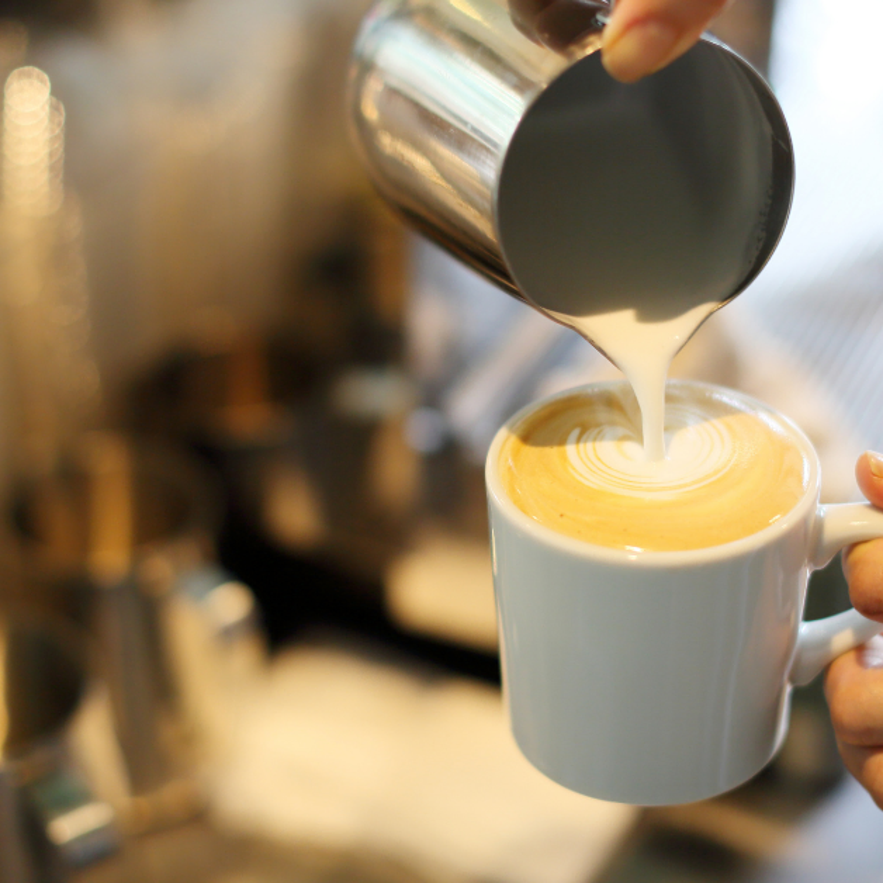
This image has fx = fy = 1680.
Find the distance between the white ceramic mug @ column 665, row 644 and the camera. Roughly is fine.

40 cm

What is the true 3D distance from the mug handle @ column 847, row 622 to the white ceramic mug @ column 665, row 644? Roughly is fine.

7 cm

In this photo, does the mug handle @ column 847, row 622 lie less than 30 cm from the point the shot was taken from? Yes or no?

no

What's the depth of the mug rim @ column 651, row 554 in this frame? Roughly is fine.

39 cm

